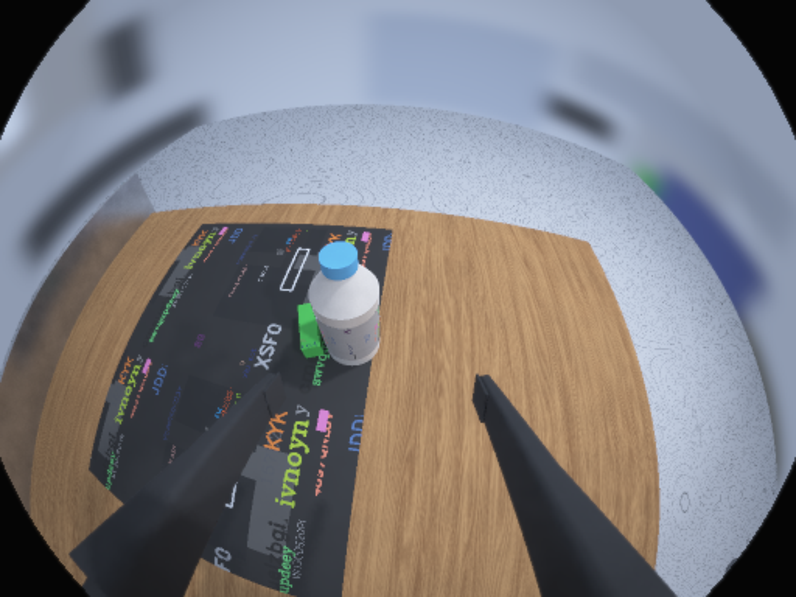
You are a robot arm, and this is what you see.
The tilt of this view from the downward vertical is 37 degrees.
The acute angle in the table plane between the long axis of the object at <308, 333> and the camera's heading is 20 degrees.
